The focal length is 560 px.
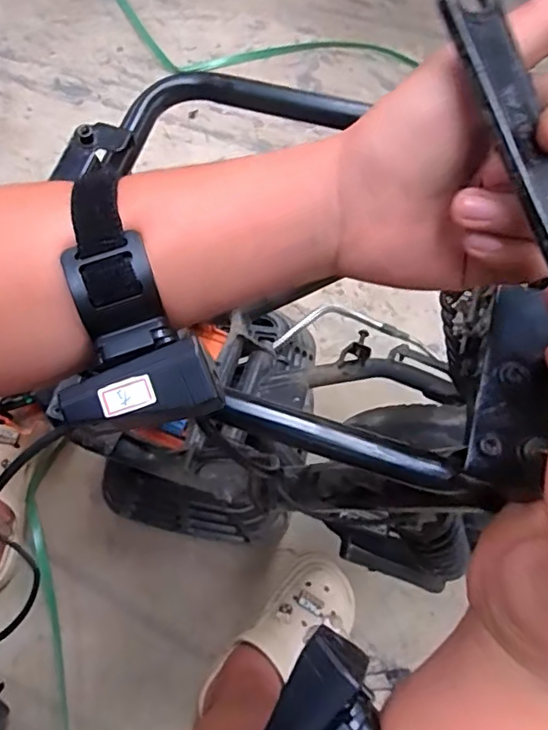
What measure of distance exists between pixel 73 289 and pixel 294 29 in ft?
4.104

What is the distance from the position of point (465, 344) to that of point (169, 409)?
0.618 feet

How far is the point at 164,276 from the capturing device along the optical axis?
23.8 cm

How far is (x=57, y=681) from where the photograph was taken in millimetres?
769

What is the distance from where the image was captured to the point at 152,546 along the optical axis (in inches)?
33.35

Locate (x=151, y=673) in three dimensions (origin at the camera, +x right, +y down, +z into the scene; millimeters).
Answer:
(-185, 434, 800)

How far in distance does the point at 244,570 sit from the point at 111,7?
119.9 cm

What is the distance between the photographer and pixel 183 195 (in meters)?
0.241

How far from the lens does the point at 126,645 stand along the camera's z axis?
0.803 m

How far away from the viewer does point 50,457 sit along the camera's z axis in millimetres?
853

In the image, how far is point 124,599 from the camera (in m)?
0.813

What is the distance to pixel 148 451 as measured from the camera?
0.601 metres

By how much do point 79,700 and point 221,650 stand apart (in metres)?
0.207

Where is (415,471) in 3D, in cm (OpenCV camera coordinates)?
(6.2, 4.9, 28.0)

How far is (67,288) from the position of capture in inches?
9.20

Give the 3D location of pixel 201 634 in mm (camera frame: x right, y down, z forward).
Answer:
(-116, 386, 824)
